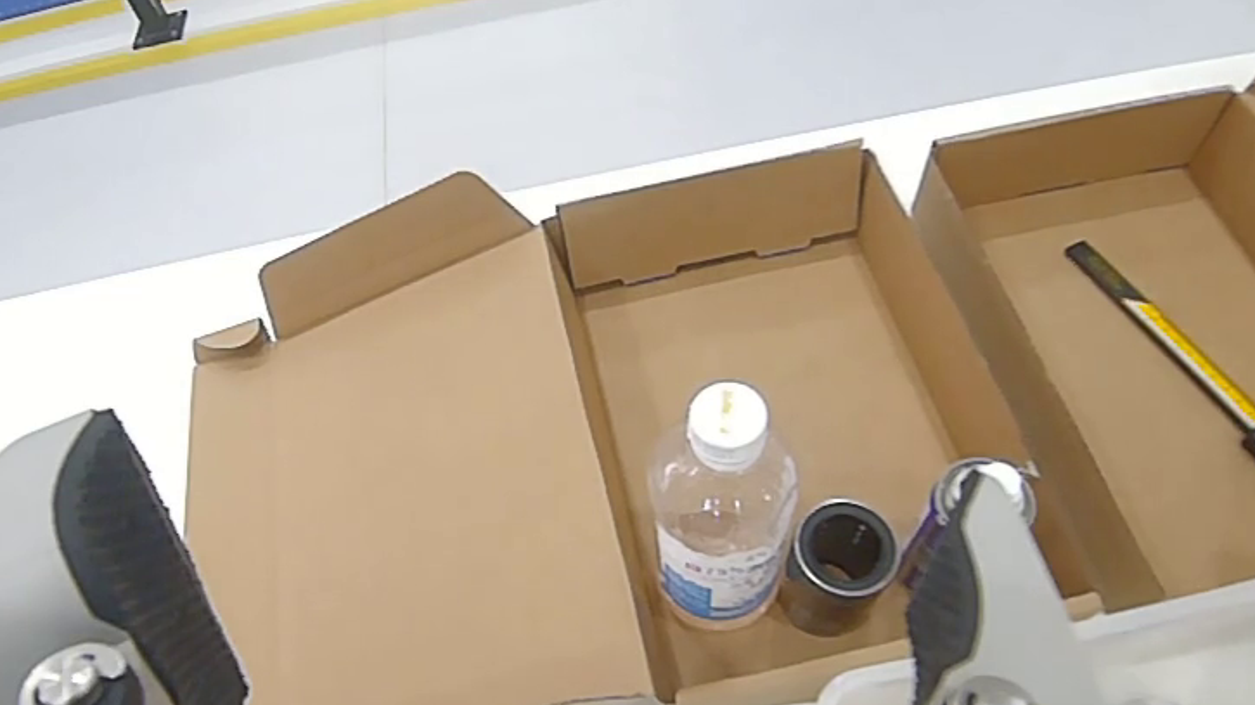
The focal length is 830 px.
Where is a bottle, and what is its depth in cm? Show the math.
Pixel: (726, 480)
Edges: (655, 515), (796, 495)
Apparent size = sqrt((796 - 655)^2 + (515 - 495)^2) = 142 px
Physical size: about 6.1 cm
Distance = focal length * physical size / apparent size = 830 * 6.1 / 142 = 35.7 cm
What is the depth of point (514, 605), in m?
0.425
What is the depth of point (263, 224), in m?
1.813
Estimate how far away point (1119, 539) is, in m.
0.406
